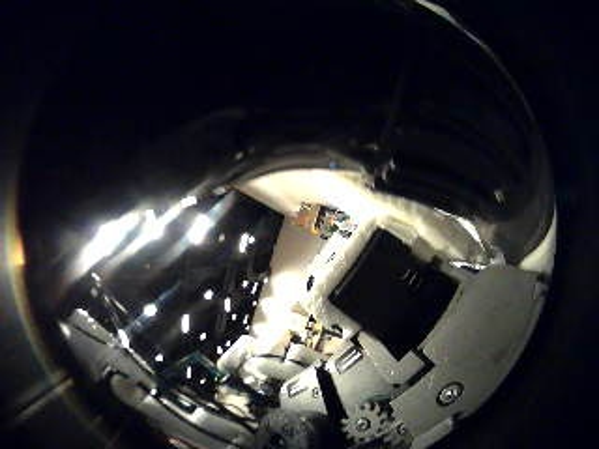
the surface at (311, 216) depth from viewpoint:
258.7cm.
